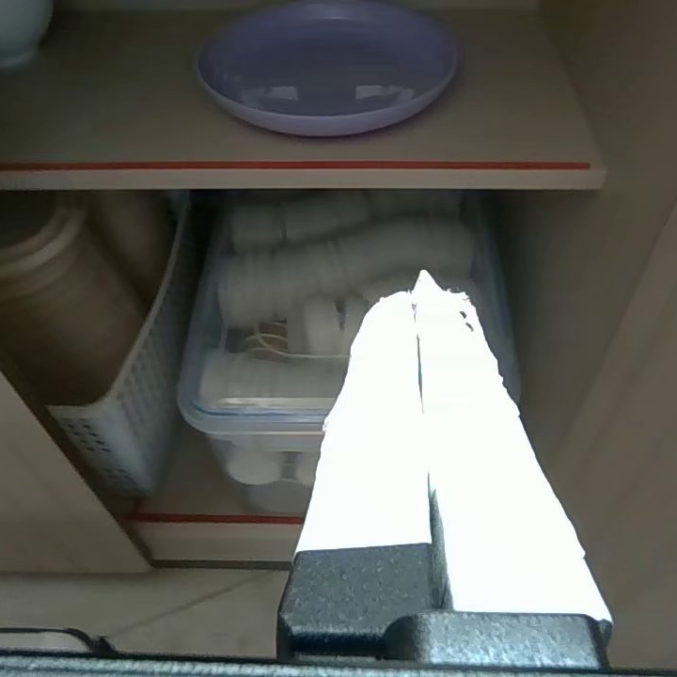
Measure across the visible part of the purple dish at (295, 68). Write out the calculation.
Physical size ≈ 19.9 cm
Edges: (196, 68), (455, 68)
Size in the image = 455 - 196 = 259 px
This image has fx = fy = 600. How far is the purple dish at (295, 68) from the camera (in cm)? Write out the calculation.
Depth = focal length * physical size / size in the image = 600 * 19.9 / 259 = 46.1 cm
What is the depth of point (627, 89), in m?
0.361
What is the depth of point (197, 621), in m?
0.690
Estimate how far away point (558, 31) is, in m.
0.484
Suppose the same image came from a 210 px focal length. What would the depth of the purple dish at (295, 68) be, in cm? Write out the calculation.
Depth = focal length * physical size / size in the image = 210 * 19.9 / 259 = 16.1 cm
